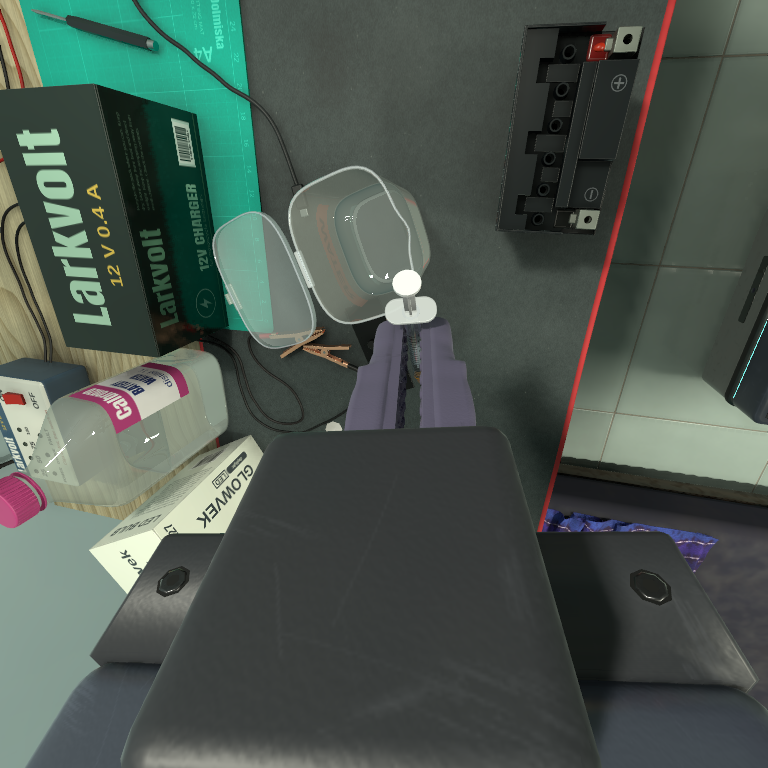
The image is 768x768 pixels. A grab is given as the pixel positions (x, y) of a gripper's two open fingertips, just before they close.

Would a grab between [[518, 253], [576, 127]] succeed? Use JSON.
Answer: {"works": false, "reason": "finger_hits_object"}

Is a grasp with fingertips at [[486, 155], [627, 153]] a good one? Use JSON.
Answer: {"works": true}

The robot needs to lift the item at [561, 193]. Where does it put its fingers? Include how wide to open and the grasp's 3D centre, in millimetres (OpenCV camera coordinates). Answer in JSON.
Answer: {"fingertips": [[490, 143], [627, 145]], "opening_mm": 83, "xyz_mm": [111, -154, 257]}

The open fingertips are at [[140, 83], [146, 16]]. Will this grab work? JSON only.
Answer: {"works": false, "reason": "blocked"}

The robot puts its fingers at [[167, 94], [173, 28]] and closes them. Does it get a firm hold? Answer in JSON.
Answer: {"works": false, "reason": "misses"}

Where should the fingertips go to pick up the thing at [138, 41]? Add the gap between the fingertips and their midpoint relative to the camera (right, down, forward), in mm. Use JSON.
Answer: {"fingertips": [[97, 6], [99, 53]], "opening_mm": 32, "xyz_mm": [-245, -304, 344]}

